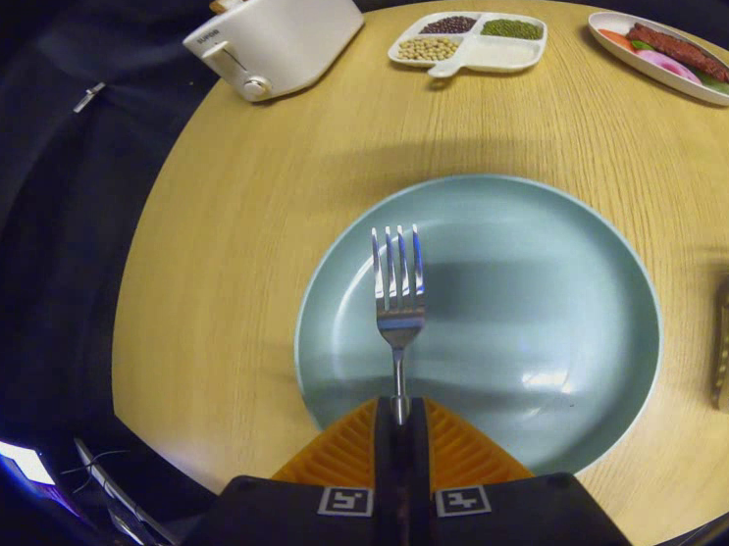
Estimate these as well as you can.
The round wooden table located at [241, 236] sits 28.7 centimeters from the camera.
From where the picture was taken, the pale blue plate located at [554, 304] is about 15.7 centimeters away.
In this image, the depth of point [490, 218] is roughly 18.3 centimeters.
